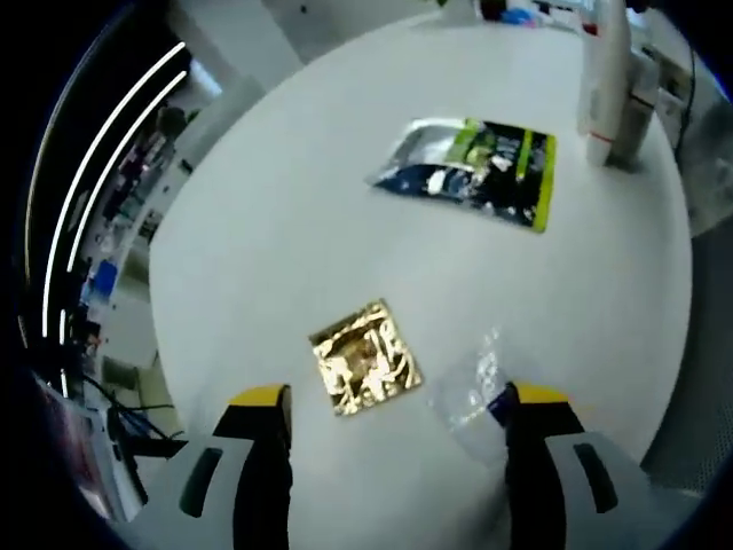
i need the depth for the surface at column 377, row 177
~21.4 centimetres
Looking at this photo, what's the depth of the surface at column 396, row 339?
~15.3 centimetres
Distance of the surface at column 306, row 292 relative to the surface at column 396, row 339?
~8.7 centimetres
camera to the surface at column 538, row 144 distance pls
~16.8 centimetres
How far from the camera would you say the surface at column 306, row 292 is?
~19.1 centimetres
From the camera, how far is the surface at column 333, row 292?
~18.2 centimetres
